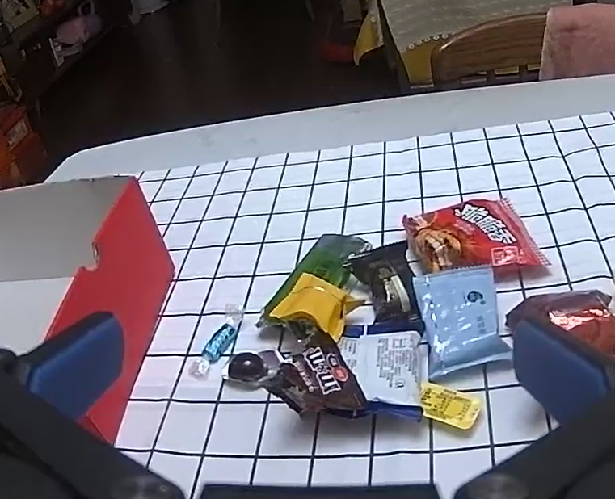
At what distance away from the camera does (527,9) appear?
1.909m

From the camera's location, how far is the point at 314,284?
1.529ft

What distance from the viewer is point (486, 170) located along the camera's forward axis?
1.963 feet

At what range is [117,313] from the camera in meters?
0.457

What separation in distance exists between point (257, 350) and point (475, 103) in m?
0.433

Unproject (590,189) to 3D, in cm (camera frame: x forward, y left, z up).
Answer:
(53.5, -27.3, 5.3)

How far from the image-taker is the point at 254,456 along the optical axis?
393 millimetres

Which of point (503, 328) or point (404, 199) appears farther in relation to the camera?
point (404, 199)

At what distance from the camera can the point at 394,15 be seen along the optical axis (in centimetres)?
201.5

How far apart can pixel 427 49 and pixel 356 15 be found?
3.204 feet

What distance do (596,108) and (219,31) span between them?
11.283ft

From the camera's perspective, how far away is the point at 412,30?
6.694 ft

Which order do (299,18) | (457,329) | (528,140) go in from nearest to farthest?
(457,329)
(528,140)
(299,18)

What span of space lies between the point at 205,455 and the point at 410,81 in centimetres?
198.1

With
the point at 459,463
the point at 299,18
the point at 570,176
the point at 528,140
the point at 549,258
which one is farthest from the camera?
the point at 299,18

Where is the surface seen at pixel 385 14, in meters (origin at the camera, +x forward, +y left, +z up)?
(2.008, -0.278, 0.831)

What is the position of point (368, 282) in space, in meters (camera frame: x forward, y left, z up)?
(0.480, -0.048, -0.026)

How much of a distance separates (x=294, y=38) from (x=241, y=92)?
67.4 cm

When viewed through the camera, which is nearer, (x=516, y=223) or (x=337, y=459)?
(x=337, y=459)

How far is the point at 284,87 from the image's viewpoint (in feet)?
9.048

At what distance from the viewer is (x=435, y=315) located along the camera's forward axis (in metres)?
0.429

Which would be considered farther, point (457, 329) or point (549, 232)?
point (549, 232)

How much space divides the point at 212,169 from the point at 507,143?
0.347m
